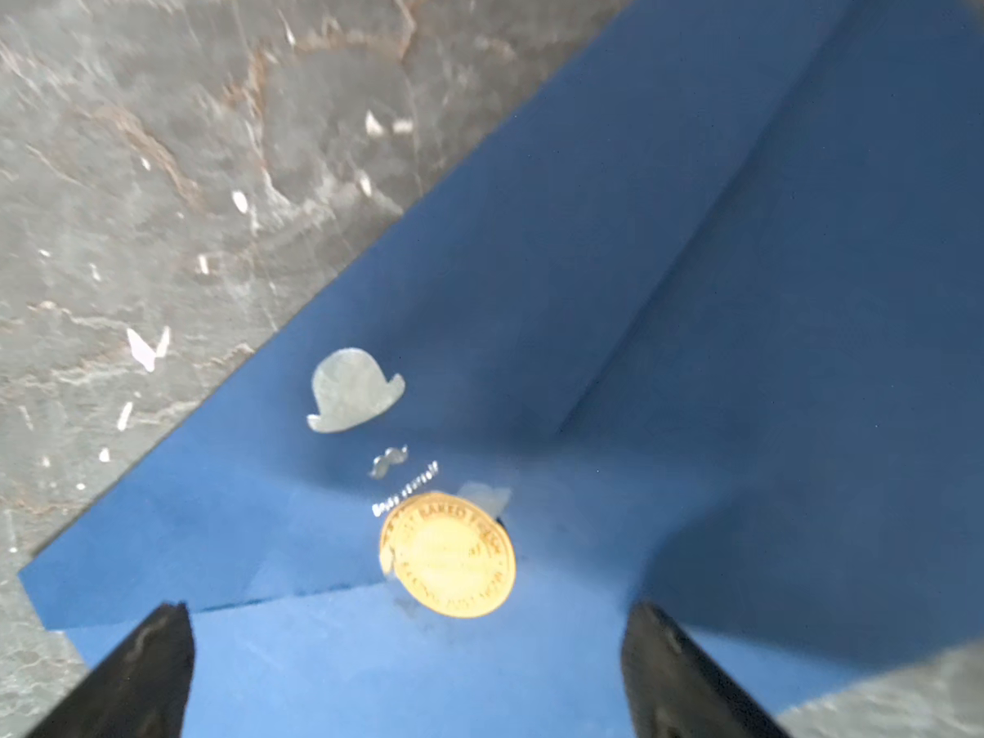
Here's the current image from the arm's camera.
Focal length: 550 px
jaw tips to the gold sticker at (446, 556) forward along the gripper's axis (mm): 17
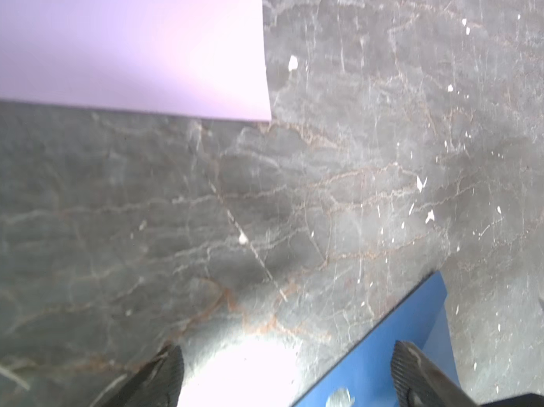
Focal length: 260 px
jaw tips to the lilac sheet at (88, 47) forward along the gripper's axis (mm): 31
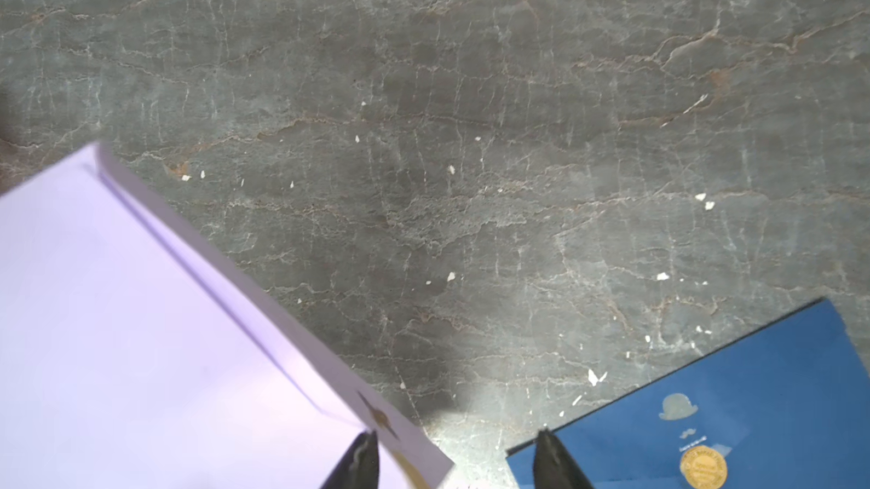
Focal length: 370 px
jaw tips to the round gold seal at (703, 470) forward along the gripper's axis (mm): 84
